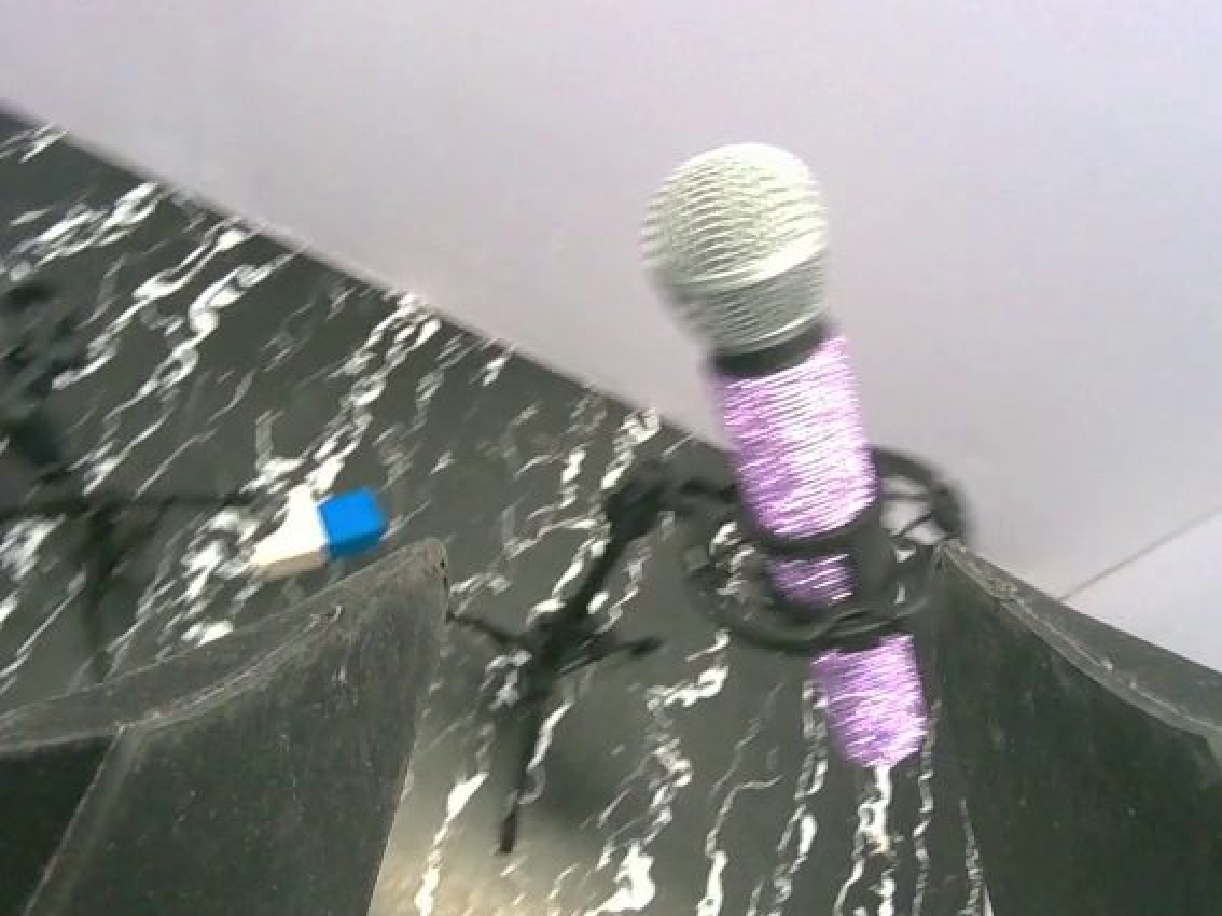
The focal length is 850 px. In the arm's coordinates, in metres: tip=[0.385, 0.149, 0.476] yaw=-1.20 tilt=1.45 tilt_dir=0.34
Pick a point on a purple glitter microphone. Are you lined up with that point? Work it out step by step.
Purple glitter microphone: at (736, 238)
Spot straight below the gripper: (455, 877)
Error right in the image ≈ 0.018 m
Error up in the image ≈ 0.101 m
Image right, in the arm's axes = (cos(yaw), sin(yaw)) = (cos(-1.20), sin(-1.20)) = (0.362, -0.932)
Image up, in the arm's axes = (-sin(yaw), cos(yaw)) = (0.932, 0.362)
Move = error right · image right + error up · image up = 0.018 · (0.362, -0.932) + 0.101 · (0.932, 0.362) = (0.101, 0.020) m
New position = tip + move = (0.385, 0.149) + (0.101, 0.020) = (0.486, 0.169) m
Length of the move = √(0.101² + 0.020²) = 0.103 m
Lined up (within 0.02 m)? 0.103 ≥ 0.02, so no
